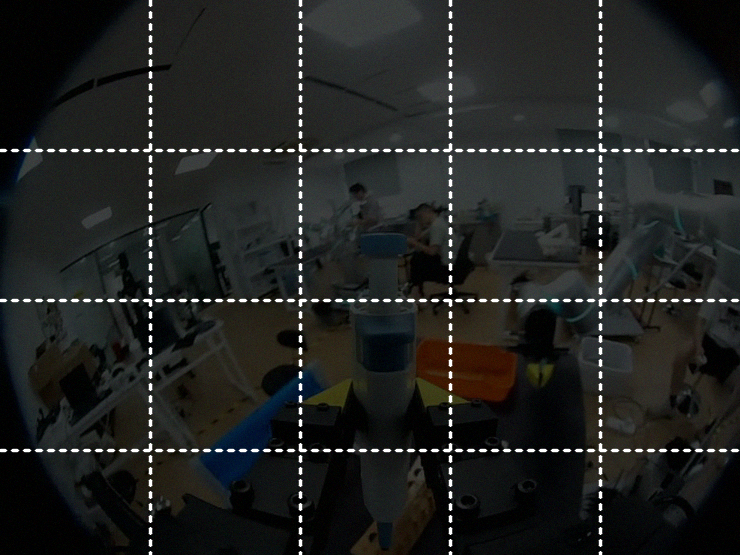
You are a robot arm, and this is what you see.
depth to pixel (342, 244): 3.05 m
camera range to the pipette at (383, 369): 0.09 m
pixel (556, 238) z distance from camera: 1.77 m
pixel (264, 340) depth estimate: 2.78 m
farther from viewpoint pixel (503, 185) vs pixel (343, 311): Pixel (503, 185)
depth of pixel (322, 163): 5.11 m
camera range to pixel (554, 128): 3.21 m
